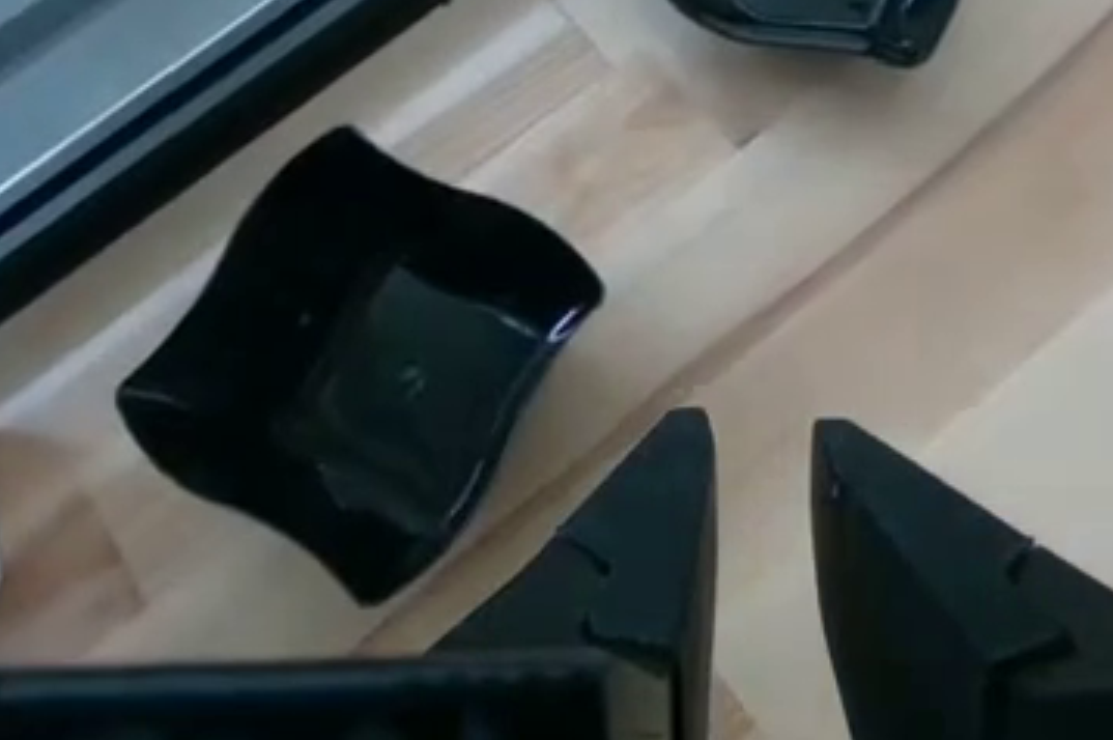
Width of the glossy black mini plate seen at <327, 396> greater than 4 centimeters? Yep.
